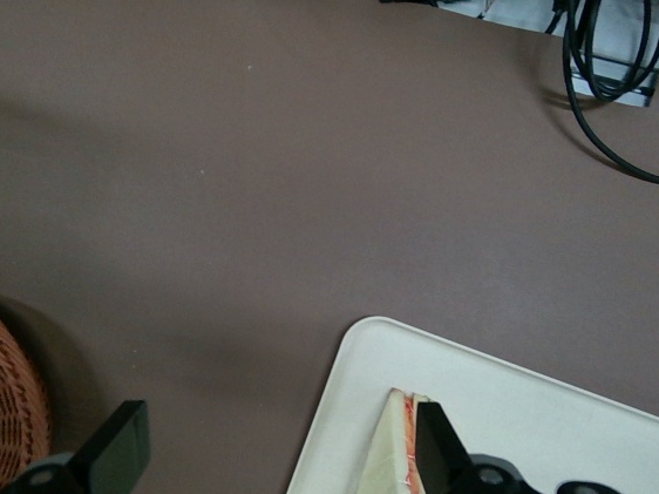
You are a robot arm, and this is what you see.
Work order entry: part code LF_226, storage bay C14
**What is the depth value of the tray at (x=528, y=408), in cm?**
40.4

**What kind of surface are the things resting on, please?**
A plain brownish-grey surface

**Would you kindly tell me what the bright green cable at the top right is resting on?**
The cable at the top right is black, not green, and it rests partly on a pale object and the tabletop.

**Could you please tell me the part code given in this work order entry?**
LF_226

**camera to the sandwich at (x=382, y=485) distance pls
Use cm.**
37.4

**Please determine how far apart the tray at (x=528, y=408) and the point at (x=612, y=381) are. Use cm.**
7.9

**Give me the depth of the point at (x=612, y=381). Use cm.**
40.5

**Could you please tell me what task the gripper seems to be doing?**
Picking up or placing food

